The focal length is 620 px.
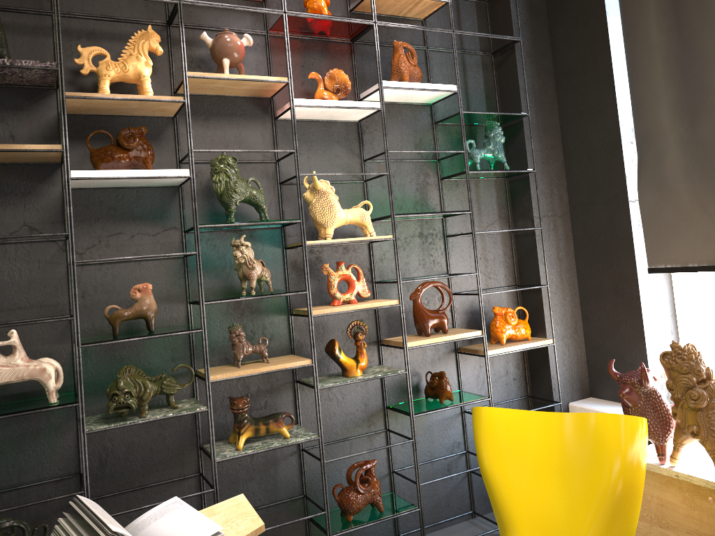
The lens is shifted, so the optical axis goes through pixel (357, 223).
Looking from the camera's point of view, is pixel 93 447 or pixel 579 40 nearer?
pixel 93 447

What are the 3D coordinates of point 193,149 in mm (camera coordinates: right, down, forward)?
(-725, -327, 2722)

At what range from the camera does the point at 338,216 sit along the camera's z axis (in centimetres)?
305

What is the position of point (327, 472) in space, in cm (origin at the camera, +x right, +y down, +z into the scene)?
(-15, 127, 314)

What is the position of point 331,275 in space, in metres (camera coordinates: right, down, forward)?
(-0.13, 0.26, 3.09)

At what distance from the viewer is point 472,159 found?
3.57 metres

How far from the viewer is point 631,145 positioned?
11.5 feet

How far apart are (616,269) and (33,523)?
3.14 metres

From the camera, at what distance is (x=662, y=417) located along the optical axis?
2.64 metres

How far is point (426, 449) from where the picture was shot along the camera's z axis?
3413mm

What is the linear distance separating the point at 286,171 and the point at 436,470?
72.4 inches

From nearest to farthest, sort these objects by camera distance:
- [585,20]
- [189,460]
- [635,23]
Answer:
[189,460] → [635,23] → [585,20]

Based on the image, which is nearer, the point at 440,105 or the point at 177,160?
the point at 177,160

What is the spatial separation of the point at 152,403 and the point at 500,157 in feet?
7.53

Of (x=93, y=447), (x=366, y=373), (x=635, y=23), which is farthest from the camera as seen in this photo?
(x=635, y=23)

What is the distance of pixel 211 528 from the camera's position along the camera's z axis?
2.14m

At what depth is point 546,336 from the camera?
12.0 feet

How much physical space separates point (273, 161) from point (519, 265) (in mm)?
1681

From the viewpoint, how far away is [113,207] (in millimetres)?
2804

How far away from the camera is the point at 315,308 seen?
10.1 feet

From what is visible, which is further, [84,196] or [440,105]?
[440,105]

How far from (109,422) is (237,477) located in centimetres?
73

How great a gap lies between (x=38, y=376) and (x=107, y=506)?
70cm
